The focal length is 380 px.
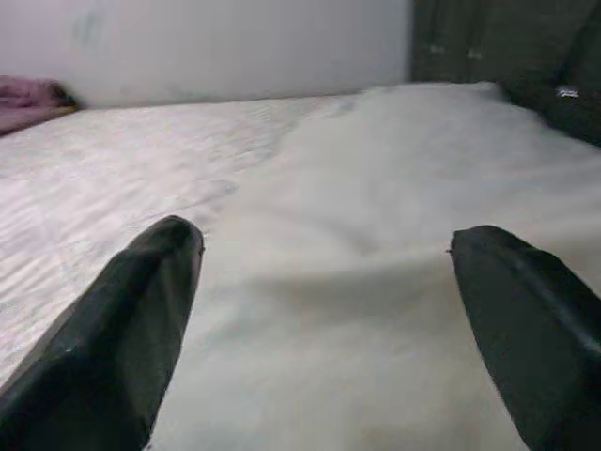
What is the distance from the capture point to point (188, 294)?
3.63 inches

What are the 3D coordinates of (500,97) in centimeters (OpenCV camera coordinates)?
(23.2, -14.3, 43.8)

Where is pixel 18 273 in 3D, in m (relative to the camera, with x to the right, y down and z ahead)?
(-0.353, 0.065, 0.482)

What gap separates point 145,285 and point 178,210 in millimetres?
580

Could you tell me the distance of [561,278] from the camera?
68 millimetres

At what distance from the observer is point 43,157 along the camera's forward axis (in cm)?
94.8

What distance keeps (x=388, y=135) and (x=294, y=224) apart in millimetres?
163

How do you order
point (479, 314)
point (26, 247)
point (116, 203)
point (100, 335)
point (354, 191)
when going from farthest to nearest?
1. point (116, 203)
2. point (26, 247)
3. point (354, 191)
4. point (479, 314)
5. point (100, 335)

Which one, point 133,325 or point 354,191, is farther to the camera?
point 354,191

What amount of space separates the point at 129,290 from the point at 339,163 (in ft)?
0.827

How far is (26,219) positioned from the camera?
0.630 meters

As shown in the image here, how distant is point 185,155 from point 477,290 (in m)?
0.848

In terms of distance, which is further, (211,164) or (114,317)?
(211,164)

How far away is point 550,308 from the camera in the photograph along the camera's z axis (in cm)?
6.6

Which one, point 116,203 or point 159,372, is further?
point 116,203

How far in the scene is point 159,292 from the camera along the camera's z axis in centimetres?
7.2

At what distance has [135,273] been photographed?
68 millimetres

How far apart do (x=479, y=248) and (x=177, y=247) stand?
68 millimetres

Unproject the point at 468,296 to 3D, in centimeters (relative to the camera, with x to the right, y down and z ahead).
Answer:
(4.3, 1.9, 9.6)

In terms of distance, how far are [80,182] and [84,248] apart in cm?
30.7

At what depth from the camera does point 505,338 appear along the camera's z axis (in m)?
0.079

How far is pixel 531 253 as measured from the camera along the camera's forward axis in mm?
75

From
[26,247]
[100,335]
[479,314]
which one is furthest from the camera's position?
[26,247]
